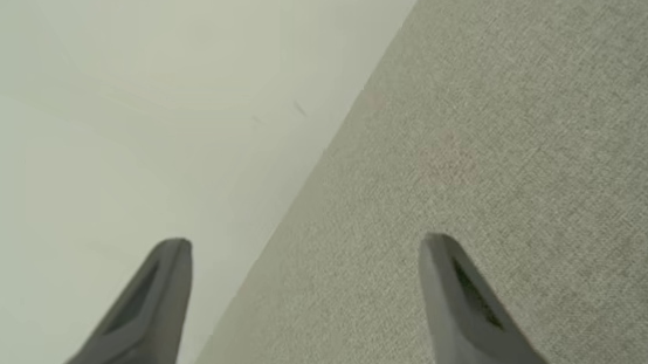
The camera depth at pixel [212, 177] is 671 mm.
Of pixel [54, 89] and pixel [473, 39], the one with the larger depth is pixel [54, 89].
In this photo, of pixel [19, 182] and pixel [162, 318], the one closer to the camera is pixel [162, 318].
Of pixel [32, 224] and pixel [544, 258], the camera is farther from pixel [32, 224].
